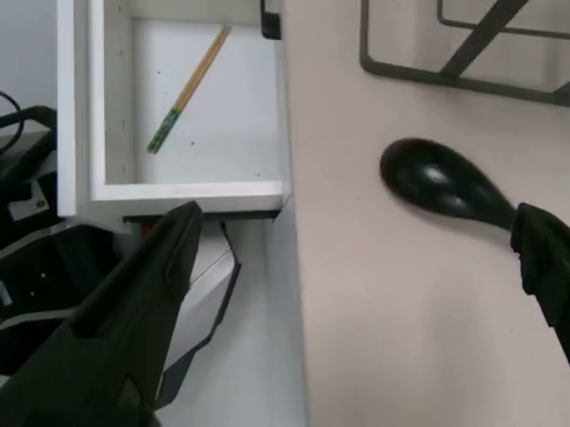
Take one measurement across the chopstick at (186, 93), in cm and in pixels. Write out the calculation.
Real size ≈ 22.0 cm
Edge pixels: (150, 152), (228, 26)
Size in the image = sqrt((228 - 150)^2 + (152 - 26)^2) = 148 px
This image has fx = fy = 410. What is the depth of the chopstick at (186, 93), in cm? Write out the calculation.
Distance from the camera = focal length * real size / size in the image = 410 * 22.0 / 148 = 60.9 cm
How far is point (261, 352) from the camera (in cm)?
90.1
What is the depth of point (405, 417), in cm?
20.1
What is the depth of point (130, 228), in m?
0.615
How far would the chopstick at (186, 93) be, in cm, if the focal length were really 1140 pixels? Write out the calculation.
Distance from the camera = focal length * real size / size in the image = 1140 * 22.0 / 148 = 169.5 cm
